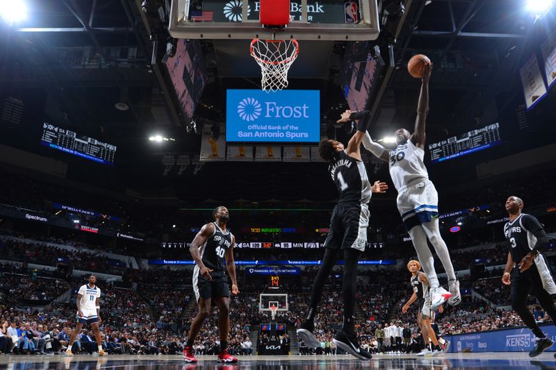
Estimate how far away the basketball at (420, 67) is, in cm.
464.8
